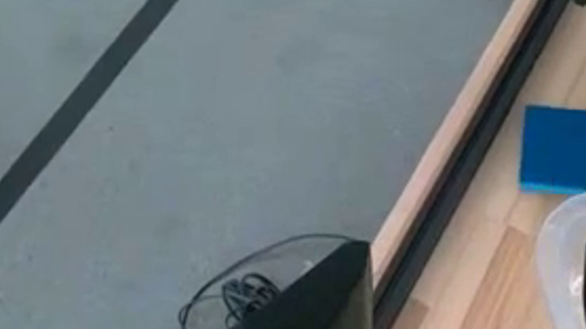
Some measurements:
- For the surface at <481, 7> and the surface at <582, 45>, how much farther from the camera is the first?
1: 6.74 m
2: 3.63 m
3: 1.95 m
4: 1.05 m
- 4
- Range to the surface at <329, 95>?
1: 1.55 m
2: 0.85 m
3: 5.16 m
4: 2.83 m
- 1
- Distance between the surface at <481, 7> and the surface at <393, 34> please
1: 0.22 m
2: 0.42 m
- 1
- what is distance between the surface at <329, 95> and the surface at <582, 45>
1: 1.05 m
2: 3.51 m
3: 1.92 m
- 1
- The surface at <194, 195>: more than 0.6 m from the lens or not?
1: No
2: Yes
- 2
